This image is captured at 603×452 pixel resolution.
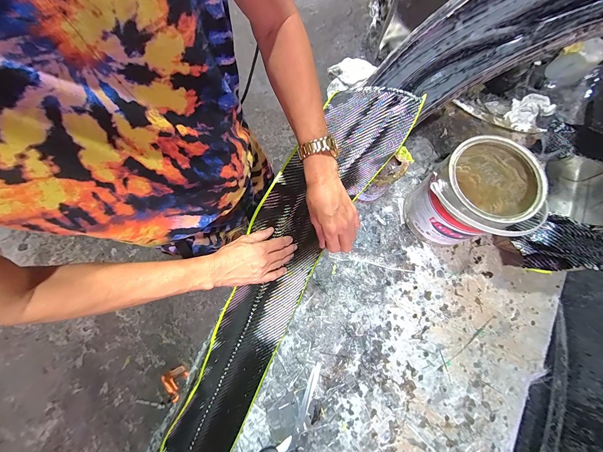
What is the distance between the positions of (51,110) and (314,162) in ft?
0.93

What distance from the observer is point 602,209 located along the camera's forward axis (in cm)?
58.0

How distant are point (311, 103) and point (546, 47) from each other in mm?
383

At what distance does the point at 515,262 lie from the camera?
0.60 meters

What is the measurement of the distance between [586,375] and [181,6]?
1.52 m

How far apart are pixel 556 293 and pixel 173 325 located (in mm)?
1474

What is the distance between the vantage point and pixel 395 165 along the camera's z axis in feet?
1.80

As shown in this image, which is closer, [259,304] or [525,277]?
[259,304]

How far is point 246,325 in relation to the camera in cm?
53.2

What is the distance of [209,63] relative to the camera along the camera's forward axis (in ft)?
0.93

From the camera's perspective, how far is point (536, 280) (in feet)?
1.98

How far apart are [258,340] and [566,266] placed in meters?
0.60

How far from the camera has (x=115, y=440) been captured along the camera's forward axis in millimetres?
1233

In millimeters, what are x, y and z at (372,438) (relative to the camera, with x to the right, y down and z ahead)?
(145, 431, 524)

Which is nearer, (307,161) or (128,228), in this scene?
(128,228)

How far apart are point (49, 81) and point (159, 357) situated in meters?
1.45

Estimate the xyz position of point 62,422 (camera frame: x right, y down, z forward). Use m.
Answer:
(-1.173, 0.964, 1.269)

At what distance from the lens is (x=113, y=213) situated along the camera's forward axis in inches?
11.67

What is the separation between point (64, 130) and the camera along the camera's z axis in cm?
19.7

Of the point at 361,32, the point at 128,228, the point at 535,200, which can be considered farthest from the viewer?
the point at 361,32

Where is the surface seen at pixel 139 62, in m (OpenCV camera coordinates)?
(-0.136, -0.137, 0.216)

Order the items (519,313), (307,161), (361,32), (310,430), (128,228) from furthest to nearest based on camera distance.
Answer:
(361,32) → (519,313) → (310,430) → (307,161) → (128,228)

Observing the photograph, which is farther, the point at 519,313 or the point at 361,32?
the point at 361,32
